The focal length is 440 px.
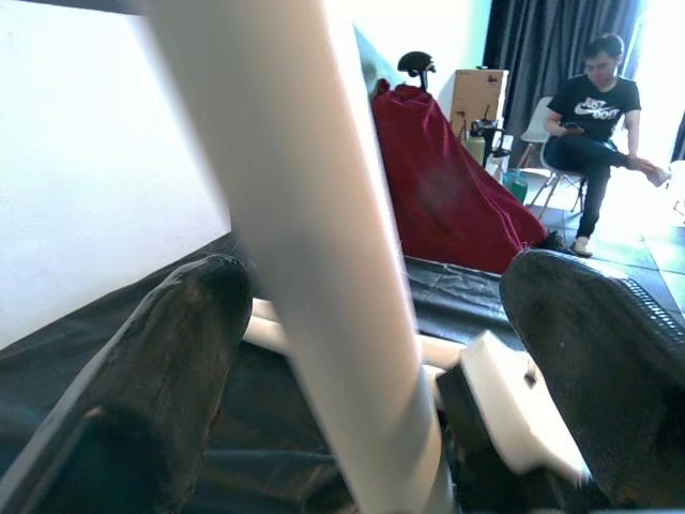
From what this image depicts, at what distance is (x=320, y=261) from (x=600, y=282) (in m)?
0.047

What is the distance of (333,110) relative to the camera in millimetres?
68

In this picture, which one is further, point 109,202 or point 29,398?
point 109,202

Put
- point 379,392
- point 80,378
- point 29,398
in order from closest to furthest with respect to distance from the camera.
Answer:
point 80,378 → point 379,392 → point 29,398

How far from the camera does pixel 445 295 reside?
0.660m

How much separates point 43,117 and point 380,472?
61.8cm

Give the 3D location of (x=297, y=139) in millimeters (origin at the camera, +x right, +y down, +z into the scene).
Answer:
(-8, -19, 67)

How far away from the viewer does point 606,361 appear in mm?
66

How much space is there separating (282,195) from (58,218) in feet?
1.987

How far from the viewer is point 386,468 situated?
9.0cm

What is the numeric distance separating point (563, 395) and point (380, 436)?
0.116 feet

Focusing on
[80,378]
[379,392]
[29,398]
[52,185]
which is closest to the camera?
[80,378]

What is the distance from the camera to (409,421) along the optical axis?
8.9 centimetres

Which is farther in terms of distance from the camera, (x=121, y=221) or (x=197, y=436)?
(x=121, y=221)

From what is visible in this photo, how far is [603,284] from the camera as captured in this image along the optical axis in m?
0.071

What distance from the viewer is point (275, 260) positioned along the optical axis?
77 millimetres

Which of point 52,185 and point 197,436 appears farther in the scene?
point 52,185

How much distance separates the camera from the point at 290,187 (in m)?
0.070

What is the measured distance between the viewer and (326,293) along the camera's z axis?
0.257 feet

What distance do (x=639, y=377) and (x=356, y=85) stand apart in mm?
62

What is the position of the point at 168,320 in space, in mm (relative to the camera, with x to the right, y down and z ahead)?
(-27, 10, 66)

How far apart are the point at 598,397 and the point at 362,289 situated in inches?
1.66

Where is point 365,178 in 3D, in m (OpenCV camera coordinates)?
(0.003, -0.014, 0.076)
